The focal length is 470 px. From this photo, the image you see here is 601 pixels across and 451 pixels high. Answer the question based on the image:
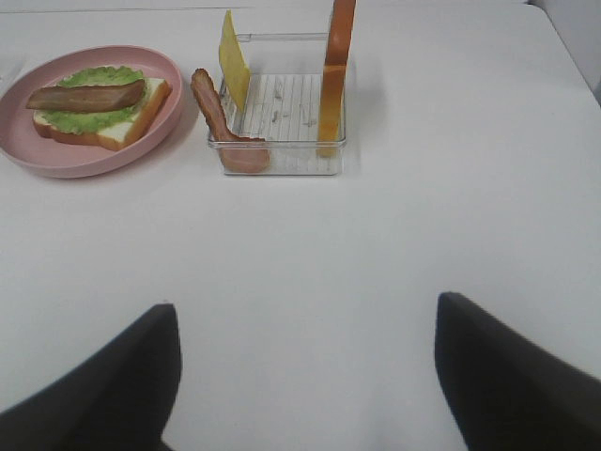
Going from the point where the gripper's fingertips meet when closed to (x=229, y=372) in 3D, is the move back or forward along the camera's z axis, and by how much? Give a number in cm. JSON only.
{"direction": "forward", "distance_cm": 22.6}

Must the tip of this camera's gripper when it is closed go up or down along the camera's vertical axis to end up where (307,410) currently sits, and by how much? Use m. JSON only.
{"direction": "down", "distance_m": 0.108}

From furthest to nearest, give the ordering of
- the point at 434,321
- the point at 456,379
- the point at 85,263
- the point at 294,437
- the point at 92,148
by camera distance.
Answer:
the point at 92,148 → the point at 85,263 → the point at 434,321 → the point at 294,437 → the point at 456,379

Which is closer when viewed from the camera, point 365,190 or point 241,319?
point 241,319

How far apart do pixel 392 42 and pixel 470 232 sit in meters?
0.31

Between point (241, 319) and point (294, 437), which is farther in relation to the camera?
point (241, 319)

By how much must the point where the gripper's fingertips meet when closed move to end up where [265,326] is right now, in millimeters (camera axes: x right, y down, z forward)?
(-28, 61, 248)

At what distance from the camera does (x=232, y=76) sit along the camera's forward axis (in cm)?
51.4

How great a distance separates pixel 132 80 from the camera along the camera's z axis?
53.0 centimetres

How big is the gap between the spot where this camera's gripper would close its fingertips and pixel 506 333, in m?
0.05

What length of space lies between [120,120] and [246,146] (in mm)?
151

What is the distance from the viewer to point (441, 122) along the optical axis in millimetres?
512

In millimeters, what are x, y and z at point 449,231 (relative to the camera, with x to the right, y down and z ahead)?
(132, 20, 419)

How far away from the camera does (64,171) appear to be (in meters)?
0.45

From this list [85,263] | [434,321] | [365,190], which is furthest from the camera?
[365,190]

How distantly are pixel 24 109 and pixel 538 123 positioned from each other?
56.6 centimetres

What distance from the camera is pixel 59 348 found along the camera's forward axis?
0.36 m

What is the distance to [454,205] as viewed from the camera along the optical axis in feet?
1.44

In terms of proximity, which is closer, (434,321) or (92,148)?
(434,321)

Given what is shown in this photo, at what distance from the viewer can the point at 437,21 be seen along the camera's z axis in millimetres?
642

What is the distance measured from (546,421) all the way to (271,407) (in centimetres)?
28.5

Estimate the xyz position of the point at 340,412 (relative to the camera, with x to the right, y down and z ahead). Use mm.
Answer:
(27, 140, 326)

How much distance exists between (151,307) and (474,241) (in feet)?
0.91

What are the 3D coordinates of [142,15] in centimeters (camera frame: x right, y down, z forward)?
(-22.8, -27.7, 67.9)

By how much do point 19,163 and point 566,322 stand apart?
0.50 metres

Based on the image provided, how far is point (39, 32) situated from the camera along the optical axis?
659 millimetres

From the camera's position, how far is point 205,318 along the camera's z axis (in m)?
0.37
